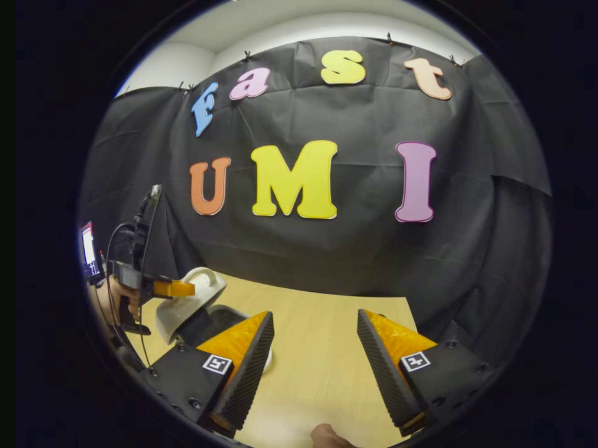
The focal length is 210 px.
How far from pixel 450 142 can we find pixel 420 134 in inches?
4.92

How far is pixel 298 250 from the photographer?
78.4cm

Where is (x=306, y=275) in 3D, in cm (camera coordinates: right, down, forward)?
(3.2, 23.8, 81.9)

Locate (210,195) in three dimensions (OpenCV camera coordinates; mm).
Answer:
(-428, -168, 928)

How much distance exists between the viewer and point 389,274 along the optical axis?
2.362ft

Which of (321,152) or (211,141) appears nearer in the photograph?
(321,152)

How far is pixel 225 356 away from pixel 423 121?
847 millimetres

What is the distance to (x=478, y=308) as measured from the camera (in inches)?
24.13

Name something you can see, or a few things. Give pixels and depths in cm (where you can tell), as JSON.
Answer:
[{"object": "wooden table", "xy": [321, 367], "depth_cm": 43.7}, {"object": "raised suitcase lid", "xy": [190, 298]}]

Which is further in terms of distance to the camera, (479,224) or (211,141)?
(211,141)

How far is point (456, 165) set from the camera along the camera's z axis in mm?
560

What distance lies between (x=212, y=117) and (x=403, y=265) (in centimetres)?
116.9

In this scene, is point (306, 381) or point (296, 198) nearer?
point (306, 381)

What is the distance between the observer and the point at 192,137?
92.0cm

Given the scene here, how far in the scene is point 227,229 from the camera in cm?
92.0

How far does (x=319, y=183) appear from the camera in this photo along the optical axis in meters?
0.705

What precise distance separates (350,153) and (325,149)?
0.288 ft

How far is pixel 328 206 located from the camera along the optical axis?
70.9cm
